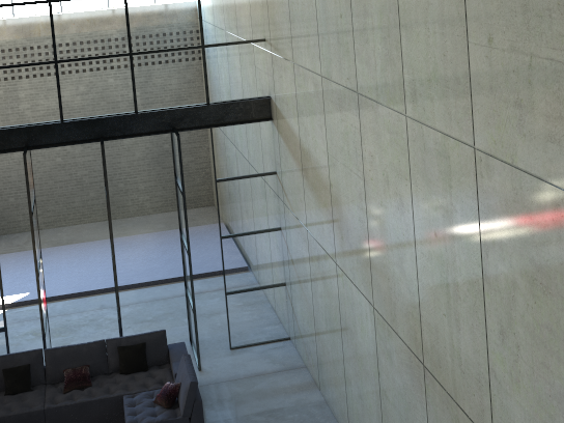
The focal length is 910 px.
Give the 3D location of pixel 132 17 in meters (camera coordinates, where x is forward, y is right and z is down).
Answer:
(13.07, -2.20, -2.81)

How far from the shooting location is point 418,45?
7438mm

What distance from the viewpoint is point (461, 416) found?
792 centimetres

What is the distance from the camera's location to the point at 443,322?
7985mm

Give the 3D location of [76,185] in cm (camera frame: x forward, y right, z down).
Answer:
(2148, -480, -61)

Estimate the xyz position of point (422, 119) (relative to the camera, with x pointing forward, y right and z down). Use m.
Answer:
(7.64, 1.18, -0.76)

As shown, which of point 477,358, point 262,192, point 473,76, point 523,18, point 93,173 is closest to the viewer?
point 523,18

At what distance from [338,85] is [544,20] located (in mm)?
4746

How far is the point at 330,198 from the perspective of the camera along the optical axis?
36.5ft

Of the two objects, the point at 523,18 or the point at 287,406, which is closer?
the point at 523,18

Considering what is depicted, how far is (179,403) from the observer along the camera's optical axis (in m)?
12.2

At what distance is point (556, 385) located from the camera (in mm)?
6137

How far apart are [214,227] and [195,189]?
2026mm

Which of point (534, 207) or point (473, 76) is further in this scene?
point (473, 76)

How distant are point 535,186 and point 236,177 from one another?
8.49 meters

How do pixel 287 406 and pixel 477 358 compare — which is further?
pixel 287 406

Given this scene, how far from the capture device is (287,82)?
41.0 feet

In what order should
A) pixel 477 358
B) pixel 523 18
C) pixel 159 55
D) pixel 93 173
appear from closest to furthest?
1. pixel 523 18
2. pixel 477 358
3. pixel 159 55
4. pixel 93 173

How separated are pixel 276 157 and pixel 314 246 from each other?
218cm

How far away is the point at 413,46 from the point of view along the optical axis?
756 cm

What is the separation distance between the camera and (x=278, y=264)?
47.9 ft

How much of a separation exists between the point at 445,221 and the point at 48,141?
751 cm

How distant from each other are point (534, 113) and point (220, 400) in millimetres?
8527
